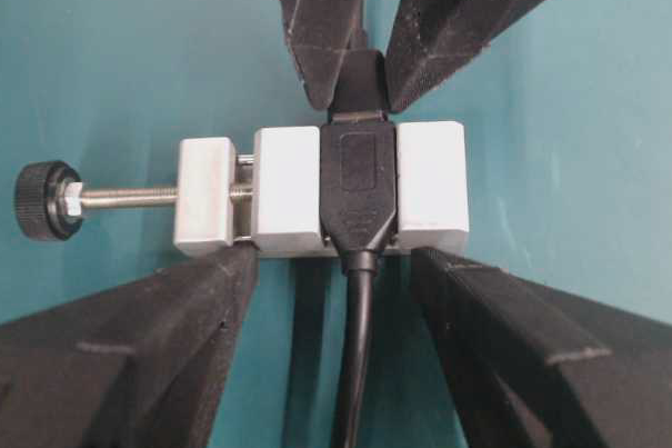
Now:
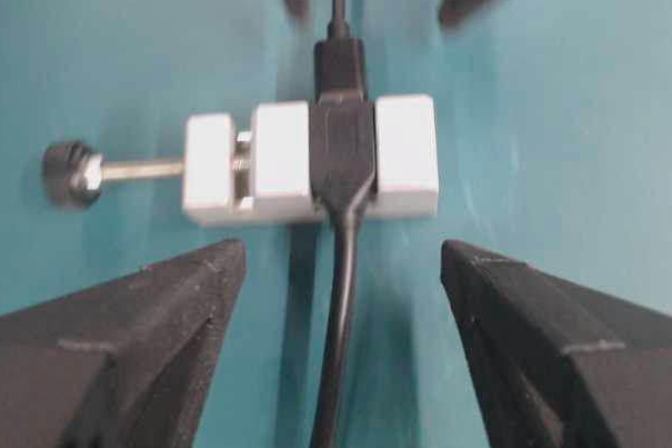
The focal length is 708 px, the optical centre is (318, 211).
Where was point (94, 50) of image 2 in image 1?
[78, 59]
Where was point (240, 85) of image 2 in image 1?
[241, 100]
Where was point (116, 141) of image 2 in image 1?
[100, 162]
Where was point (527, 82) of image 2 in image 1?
[564, 101]
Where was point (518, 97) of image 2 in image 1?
[554, 118]
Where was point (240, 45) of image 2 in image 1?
[241, 54]
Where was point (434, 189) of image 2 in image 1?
[464, 228]
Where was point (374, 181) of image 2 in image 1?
[395, 219]
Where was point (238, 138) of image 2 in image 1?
[238, 164]
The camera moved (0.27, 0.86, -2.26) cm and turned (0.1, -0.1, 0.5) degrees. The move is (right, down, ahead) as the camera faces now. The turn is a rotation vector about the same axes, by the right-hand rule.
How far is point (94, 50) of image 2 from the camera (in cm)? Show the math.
In image 1: (78, 59)
Lens distortion: small
With the camera's turn undone = (78, 59) rotated by (-0.1, 0.1, -0.5) degrees = (78, 62)
Disparity in x = 78 - 94 = -16 px
Pixels from centre = 78 - 318 = -240 px
Depth = (focal length × move right - pixels from centre × move ahead) / disparity = (708 × 0.27 - (-240) × (-2.26)) / (-16) = (191.16 - 542.4) / (-16) = -351.24 / (-16) = 22.0 cm
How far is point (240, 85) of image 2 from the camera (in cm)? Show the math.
In image 1: (241, 100)
Lens distortion: small
With the camera's turn undone = (241, 100) rotated by (-0.1, 0.1, -0.5) degrees = (241, 102)
Disparity in y = 102 - 85 = 17 px
Pixels from centre = 102 - 211 = -109 px
Depth = (focal length × move down - pixels from centre × move ahead) / disparity = (708 × 0.86 - (-109) × (-2.26)) / 17 = (608.88 - 246.34) / 17 = 362.54 / 17 = 21.3 cm
